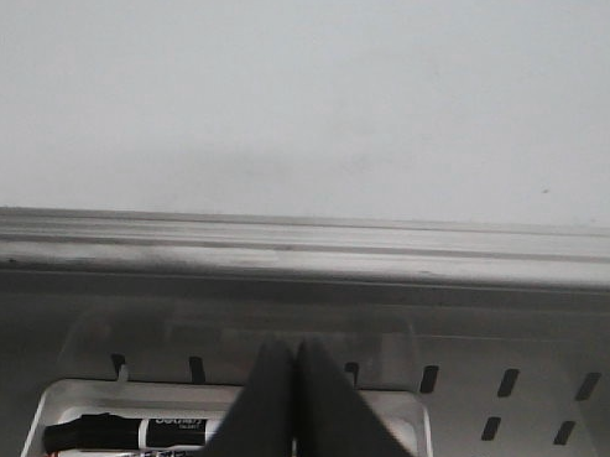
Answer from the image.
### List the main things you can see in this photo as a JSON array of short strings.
["white board", "metal rail", "grey panel with slots", "tray", "black and white marker", "dark gripper"]

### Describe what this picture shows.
A dark gripper reaches in from the bottom of the view near a tray holding a black and white marker, with a slotted grey panel, a metal rail and a plain white board beyond it.

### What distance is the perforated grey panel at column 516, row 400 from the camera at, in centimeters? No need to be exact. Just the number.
32

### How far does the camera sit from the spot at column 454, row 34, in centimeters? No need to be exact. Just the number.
20

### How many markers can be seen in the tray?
There is one marker in the tray.

